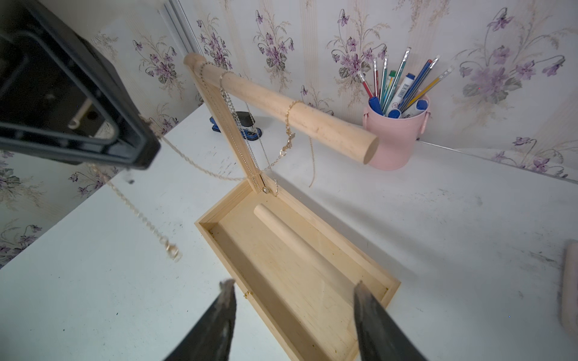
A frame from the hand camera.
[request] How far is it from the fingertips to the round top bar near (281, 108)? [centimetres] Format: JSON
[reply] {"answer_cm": 11.7}
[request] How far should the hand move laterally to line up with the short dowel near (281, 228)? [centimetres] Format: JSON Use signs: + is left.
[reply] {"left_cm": 1.0}
